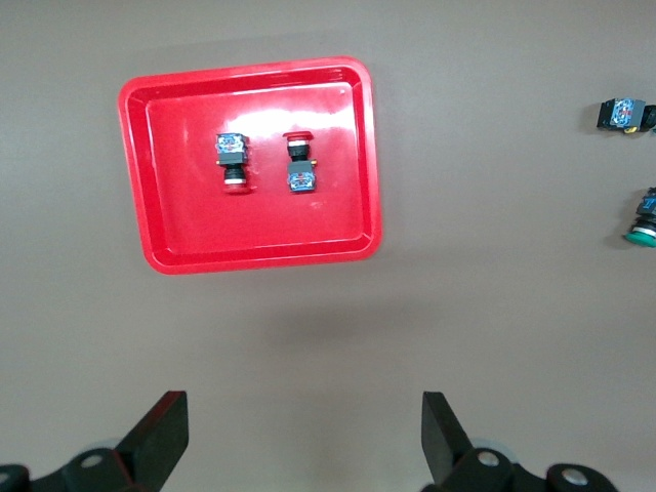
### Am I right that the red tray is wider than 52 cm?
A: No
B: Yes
A

